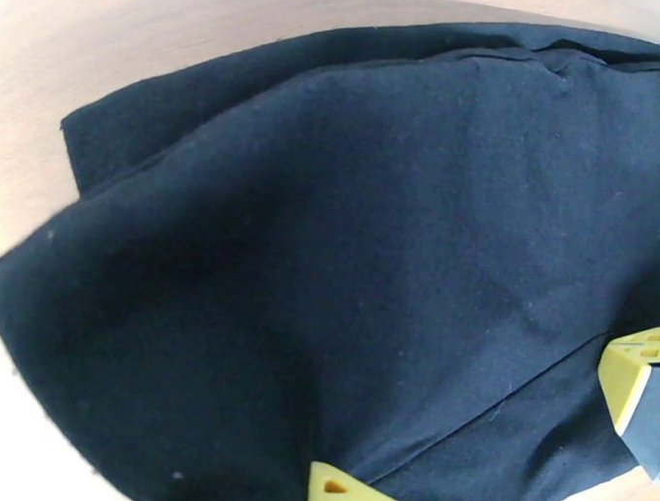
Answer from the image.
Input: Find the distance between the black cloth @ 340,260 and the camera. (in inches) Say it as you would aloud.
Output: five inches
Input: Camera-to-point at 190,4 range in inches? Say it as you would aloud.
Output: five inches
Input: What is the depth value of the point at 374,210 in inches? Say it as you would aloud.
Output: five inches
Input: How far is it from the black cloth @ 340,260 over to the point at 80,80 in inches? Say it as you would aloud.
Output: five inches
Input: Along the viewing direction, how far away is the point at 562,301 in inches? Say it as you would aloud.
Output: six inches
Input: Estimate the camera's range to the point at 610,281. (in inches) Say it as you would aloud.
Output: six inches
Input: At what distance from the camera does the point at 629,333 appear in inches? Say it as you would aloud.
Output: six inches
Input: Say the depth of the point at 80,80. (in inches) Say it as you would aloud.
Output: five inches
